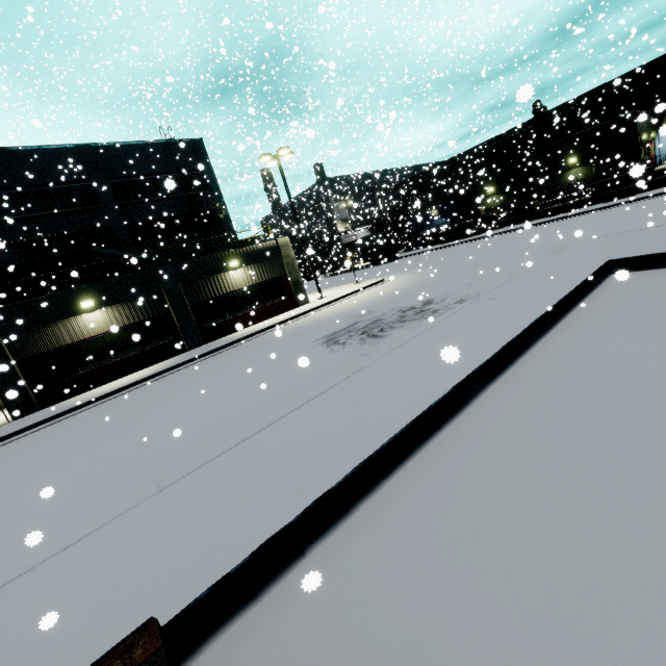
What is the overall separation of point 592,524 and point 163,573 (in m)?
4.34

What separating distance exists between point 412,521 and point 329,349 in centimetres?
774

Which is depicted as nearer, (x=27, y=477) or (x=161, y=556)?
(x=161, y=556)

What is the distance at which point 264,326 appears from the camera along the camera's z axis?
1945cm

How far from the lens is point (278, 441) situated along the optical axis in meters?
5.56

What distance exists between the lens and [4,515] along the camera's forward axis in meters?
6.68

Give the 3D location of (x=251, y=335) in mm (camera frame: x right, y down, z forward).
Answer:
(-4496, 143, 18328)

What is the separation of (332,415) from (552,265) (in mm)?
10589

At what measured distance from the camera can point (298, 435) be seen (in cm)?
557

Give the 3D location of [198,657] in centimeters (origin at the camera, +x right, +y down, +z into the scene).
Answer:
(-125, 300, 308)

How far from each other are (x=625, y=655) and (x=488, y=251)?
951 inches

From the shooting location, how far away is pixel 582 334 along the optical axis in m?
7.04

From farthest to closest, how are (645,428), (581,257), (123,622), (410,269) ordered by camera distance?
(410,269) → (581,257) → (645,428) → (123,622)

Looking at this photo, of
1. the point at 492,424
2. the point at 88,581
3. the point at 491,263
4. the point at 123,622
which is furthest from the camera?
the point at 491,263

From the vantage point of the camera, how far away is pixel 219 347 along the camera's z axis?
17.3m

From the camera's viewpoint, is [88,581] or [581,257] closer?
[88,581]

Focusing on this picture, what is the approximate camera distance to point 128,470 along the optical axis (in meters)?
6.92

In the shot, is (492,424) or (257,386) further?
(257,386)

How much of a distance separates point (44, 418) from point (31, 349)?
441 cm

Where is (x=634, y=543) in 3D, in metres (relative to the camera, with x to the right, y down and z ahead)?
(2.61, 1.83, 2.88)

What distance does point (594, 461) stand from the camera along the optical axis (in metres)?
3.83

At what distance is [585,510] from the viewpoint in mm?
3305

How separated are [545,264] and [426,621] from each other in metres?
12.9
